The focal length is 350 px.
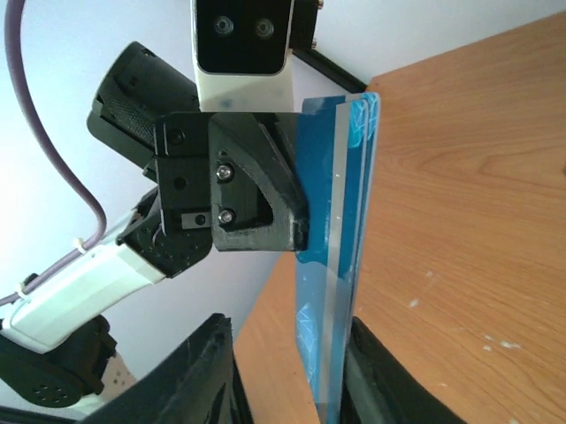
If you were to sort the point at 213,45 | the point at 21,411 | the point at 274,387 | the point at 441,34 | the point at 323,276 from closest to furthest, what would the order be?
the point at 323,276 → the point at 213,45 → the point at 441,34 → the point at 274,387 → the point at 21,411

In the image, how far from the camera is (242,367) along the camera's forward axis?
72.5 centimetres

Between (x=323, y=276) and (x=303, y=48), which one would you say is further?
(x=303, y=48)

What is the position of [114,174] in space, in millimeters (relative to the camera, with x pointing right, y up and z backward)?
(-363, 77, -742)

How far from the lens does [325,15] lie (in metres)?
0.639

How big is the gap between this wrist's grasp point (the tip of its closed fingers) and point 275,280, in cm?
68.8

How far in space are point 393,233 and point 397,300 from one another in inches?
3.98

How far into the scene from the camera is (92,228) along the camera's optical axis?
0.749 meters

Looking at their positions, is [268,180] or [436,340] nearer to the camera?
[268,180]

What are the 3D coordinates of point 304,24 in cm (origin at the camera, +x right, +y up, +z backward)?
(1.0, 8.6, -15.9)

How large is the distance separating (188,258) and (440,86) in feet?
1.559

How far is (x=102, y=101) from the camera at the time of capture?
220 mm

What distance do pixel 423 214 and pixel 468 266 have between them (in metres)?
0.108

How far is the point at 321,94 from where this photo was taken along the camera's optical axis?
2.768 feet

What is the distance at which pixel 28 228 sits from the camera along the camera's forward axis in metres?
0.712

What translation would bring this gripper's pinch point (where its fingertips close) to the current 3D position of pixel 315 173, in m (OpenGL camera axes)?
(0.008, 0.043, -0.004)

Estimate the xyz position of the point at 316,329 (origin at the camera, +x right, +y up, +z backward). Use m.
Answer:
(0.009, -0.032, -0.092)

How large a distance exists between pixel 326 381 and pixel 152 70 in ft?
0.698

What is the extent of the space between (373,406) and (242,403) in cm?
66.5

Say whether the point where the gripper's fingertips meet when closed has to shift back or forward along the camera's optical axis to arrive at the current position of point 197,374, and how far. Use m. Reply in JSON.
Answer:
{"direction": "back", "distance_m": 0.031}

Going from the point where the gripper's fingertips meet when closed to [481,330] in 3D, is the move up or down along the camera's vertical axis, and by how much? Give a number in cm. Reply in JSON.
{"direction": "down", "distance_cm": 7.9}

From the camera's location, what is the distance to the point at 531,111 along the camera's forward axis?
37.2cm

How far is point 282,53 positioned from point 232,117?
0.139 ft

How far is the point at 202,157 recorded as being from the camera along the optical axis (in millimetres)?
170

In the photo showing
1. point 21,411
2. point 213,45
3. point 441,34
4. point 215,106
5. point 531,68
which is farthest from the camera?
point 21,411

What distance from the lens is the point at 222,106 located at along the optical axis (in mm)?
180

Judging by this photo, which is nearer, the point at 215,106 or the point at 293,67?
the point at 215,106
